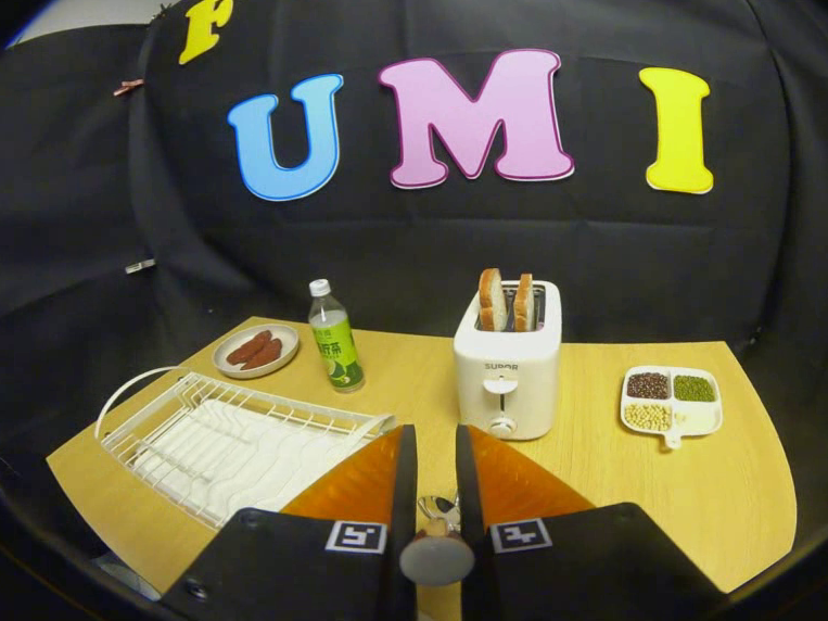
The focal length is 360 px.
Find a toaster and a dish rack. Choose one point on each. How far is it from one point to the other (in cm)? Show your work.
Toaster: pixel (505, 359), depth: about 35.0 cm
Dish rack: pixel (226, 446), depth: about 39.6 cm
Offset across the image: about 41.6 cm
Depth offset = 39.6 - 35.0 = 4.6 cm
Total distance = sqrt(offset across the image^2 + depth offset^2) = sqrt(41.6^2 + 4.6^2) = 41.9 cm
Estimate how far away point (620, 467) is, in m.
0.326
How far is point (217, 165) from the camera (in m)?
0.725
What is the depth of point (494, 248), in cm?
67.1
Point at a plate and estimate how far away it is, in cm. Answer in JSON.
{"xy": [283, 332], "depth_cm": 72.9}
